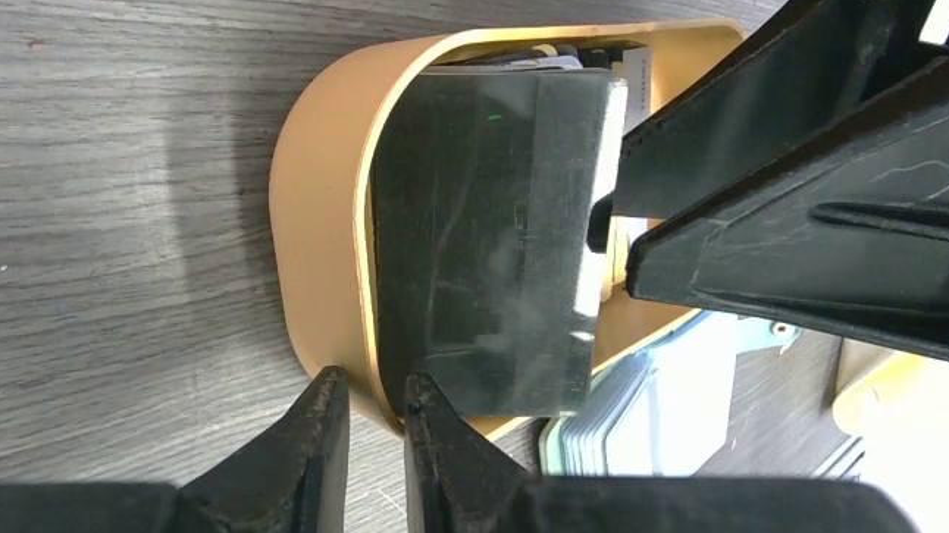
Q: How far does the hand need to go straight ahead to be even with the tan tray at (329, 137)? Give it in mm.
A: about 28 mm
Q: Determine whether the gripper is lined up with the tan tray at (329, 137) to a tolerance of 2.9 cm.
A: no
